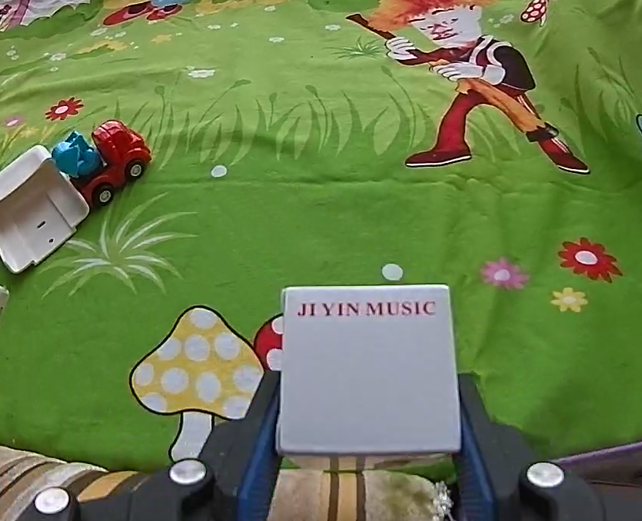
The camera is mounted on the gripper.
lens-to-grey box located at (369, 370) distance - 0.104m
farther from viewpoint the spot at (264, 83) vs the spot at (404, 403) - the spot at (264, 83)
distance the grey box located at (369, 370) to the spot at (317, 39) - 0.346m
